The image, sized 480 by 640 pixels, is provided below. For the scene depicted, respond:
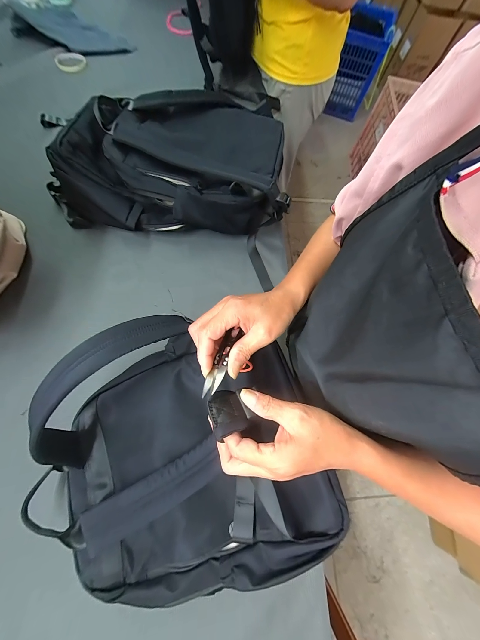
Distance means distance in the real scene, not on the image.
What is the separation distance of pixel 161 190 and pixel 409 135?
0.415 metres

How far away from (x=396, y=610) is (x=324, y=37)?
7.075ft

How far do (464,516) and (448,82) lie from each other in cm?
33.7

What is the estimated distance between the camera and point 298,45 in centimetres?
60.4

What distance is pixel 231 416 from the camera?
0.646ft

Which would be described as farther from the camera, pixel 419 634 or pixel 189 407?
pixel 419 634

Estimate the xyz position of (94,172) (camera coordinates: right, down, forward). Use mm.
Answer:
(-299, -304, 450)

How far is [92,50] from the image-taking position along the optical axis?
831 millimetres

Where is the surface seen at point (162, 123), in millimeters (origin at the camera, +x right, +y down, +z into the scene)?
(-184, -468, 521)

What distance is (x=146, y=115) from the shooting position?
1.664 ft

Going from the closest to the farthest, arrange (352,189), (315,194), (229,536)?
(352,189), (229,536), (315,194)

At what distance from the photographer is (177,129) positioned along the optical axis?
1.644ft

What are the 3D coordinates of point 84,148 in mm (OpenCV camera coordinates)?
(-327, -359, 460)

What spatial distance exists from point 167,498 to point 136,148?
0.609 meters

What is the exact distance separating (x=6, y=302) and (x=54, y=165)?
283 millimetres

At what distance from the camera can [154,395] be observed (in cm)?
33.4

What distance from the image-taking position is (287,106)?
0.715 meters

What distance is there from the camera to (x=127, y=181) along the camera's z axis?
45.3 centimetres

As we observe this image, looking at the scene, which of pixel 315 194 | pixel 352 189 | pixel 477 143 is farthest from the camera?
pixel 315 194

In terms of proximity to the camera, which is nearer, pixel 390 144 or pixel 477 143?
pixel 477 143

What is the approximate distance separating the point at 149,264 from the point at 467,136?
0.468 meters

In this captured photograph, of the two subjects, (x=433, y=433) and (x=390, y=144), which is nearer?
(x=433, y=433)

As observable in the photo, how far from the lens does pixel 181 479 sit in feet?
0.916
